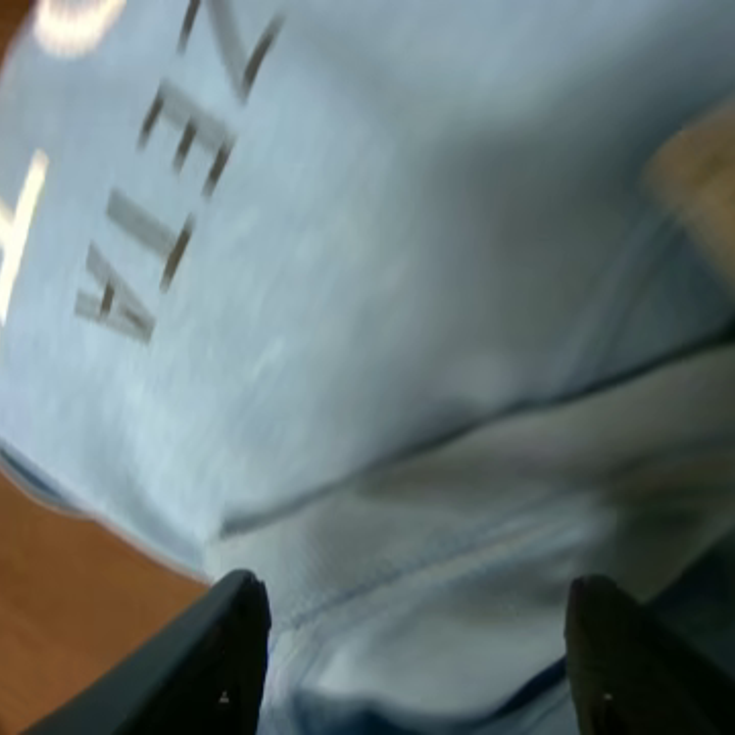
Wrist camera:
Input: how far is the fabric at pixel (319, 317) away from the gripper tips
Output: Around 45mm.
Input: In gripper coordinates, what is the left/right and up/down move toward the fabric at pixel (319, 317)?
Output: Left: 15mm / up: 35mm.
